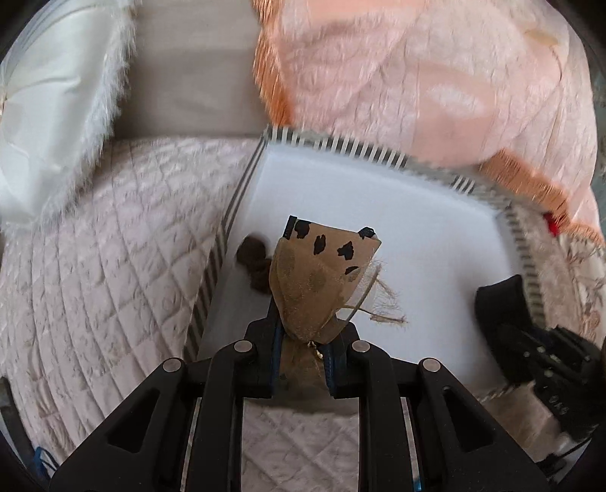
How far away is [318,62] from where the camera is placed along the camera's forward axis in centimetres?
17.2

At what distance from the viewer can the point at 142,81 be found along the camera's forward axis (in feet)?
0.656

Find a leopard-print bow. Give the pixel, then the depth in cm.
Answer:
(322, 273), 8.5 cm

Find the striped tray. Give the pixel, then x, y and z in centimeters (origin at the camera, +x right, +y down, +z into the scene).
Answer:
(235, 197), at (-4.6, -3.6, 16.0)

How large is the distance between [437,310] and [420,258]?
0.163 ft

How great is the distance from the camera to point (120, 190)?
200 millimetres

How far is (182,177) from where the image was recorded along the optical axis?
22.0cm

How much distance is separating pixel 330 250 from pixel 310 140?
0.169m

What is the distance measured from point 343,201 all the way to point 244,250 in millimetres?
107

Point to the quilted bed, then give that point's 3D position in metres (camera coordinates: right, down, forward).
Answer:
(113, 246), at (-0.173, -0.001, 0.166)

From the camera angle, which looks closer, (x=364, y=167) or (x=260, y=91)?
(x=260, y=91)

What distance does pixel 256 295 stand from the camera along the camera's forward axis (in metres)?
0.159

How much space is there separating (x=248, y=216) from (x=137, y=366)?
0.149m

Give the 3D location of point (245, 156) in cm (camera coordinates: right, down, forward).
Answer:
(-6.3, -10.6, 25.2)

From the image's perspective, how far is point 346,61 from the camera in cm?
16.8

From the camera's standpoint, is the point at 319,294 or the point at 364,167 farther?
the point at 364,167

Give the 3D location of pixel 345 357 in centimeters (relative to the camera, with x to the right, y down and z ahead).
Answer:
(1.7, 3.9, 7.6)

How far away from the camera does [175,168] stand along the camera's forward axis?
0.229 metres

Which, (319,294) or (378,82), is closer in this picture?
(319,294)

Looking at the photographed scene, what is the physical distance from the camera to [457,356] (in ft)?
0.482
